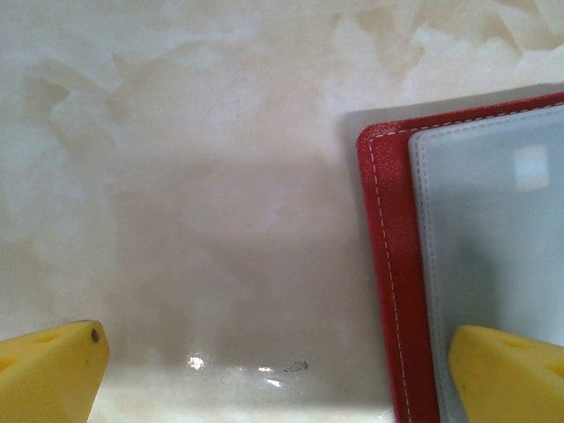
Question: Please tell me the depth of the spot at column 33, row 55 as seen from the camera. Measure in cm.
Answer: Approx. 10.0 cm

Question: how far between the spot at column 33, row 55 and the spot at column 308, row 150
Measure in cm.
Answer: Approx. 8.5 cm

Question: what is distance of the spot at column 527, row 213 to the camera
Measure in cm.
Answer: Approx. 8.8 cm

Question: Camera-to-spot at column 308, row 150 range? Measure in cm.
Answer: Approx. 9.9 cm

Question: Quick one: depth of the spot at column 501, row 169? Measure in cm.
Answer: Approx. 8.6 cm

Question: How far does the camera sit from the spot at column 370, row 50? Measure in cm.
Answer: Approx. 9.6 cm

